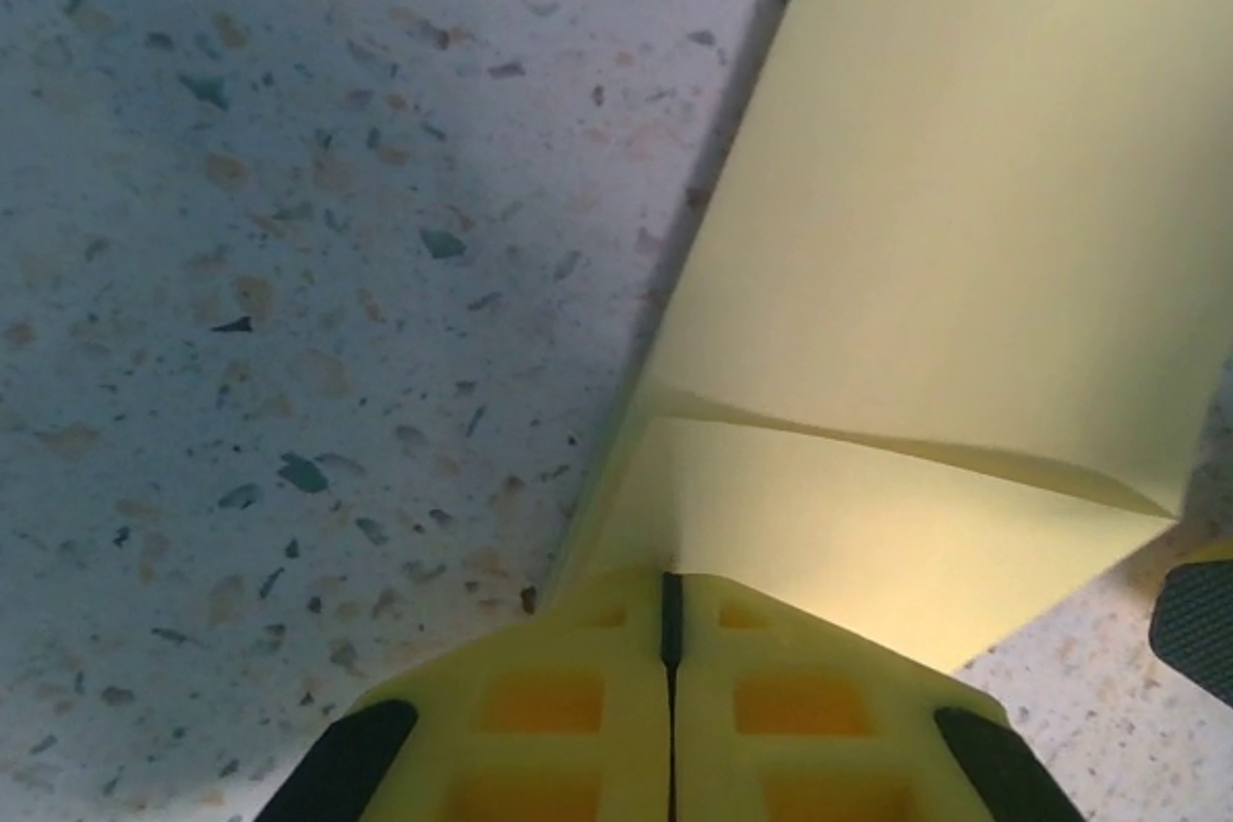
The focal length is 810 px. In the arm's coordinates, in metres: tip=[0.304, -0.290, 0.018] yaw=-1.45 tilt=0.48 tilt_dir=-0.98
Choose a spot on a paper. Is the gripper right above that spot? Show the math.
Paper: pixel (917, 406)
Where the gripper would land: (652, 591)
Error right in the image ≈ 0.038 m
Error up in the image ≈ 0.020 m
Image right, in the arm's axes = (cos(yaw), sin(yaw)) = (cos(-1.45), sin(-1.45)) = (0.121, -0.993)
Image up, in the arm's axes = (-sin(yaw), cos(yaw)) = (0.993, 0.121)
Move = error right · image right + error up · image up = 0.038 · (0.121, -0.993) + 0.020 · (0.993, 0.121) = (0.024, -0.035) m
Goal = tip + move = (0.304, -0.290) + (0.024, -0.035) = (0.328, -0.325) m
Distance to move = √(0.024² + (-0.035)²) = 0.042 m
Lined up (within 0.02 m)? 0.042 ≥ 0.02, so no
